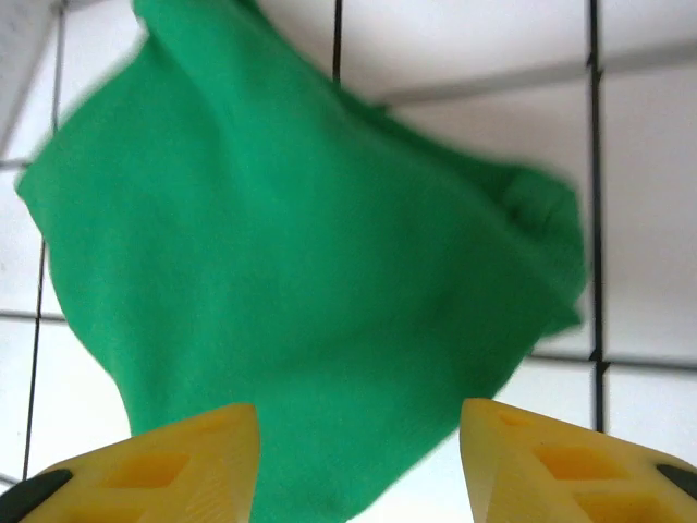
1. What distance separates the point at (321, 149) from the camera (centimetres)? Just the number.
14.0
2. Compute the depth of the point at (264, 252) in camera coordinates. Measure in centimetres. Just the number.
16.4
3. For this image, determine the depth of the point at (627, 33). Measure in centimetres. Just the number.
14.5
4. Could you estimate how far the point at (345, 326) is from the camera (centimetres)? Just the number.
14.5
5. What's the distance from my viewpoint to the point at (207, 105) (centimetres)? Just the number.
17.5
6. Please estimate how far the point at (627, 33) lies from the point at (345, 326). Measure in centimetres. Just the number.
13.8
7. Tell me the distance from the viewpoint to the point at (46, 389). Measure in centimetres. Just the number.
25.4
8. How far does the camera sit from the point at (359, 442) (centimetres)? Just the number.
14.2
